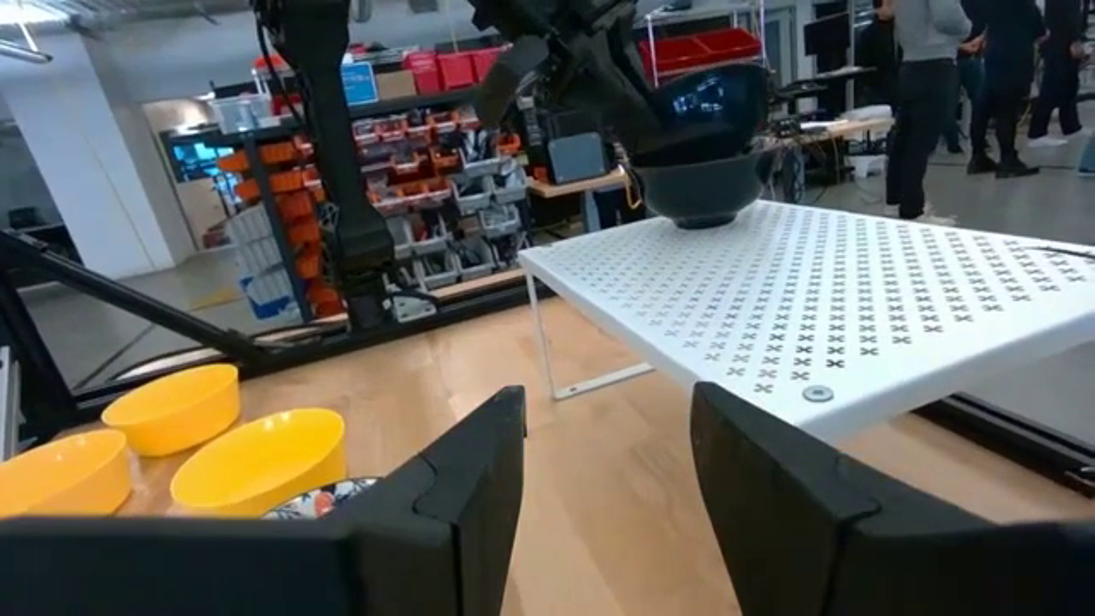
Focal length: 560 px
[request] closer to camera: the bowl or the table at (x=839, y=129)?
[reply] bowl
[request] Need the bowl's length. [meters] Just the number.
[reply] 0.08
